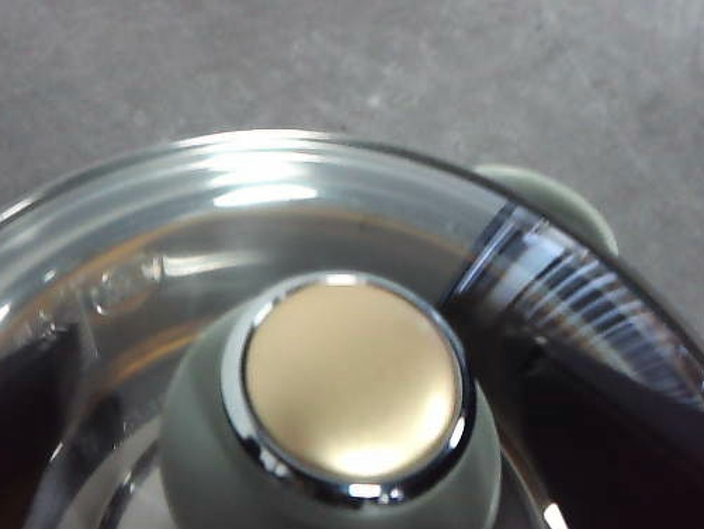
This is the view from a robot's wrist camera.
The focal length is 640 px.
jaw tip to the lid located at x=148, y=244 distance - 9.4 centimeters
